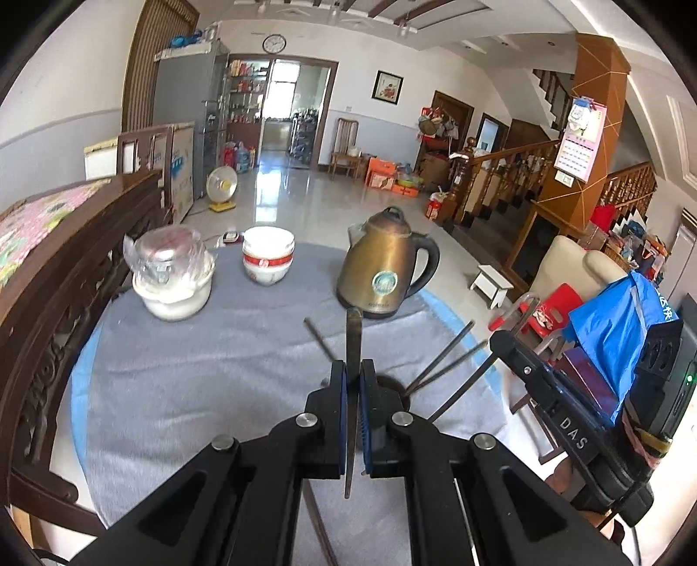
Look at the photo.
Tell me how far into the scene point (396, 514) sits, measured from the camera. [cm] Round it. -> 27
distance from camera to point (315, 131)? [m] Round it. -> 3.92
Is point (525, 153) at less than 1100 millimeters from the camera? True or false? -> False
